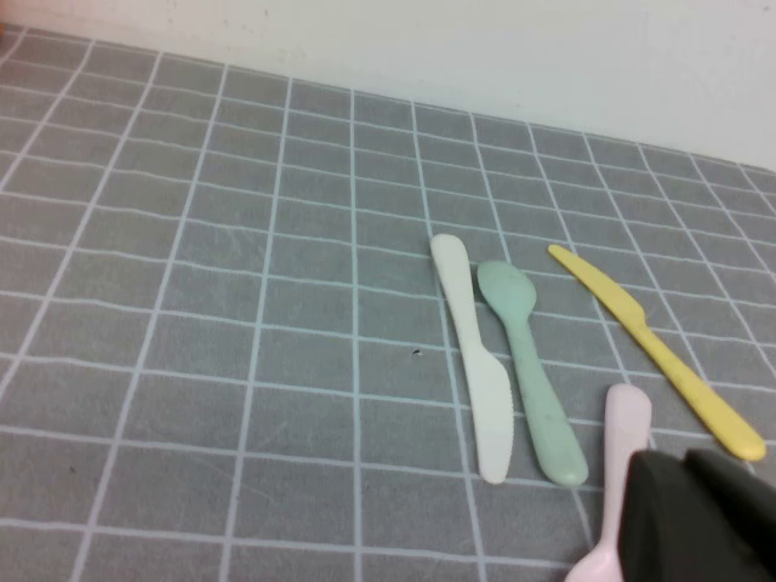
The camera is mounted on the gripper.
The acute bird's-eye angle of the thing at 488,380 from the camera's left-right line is 84 degrees.
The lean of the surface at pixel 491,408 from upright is 86 degrees.
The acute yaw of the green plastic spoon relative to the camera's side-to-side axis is 82 degrees.
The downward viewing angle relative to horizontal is 39 degrees.
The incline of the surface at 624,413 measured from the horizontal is 7 degrees.
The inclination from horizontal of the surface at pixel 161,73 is 0 degrees.
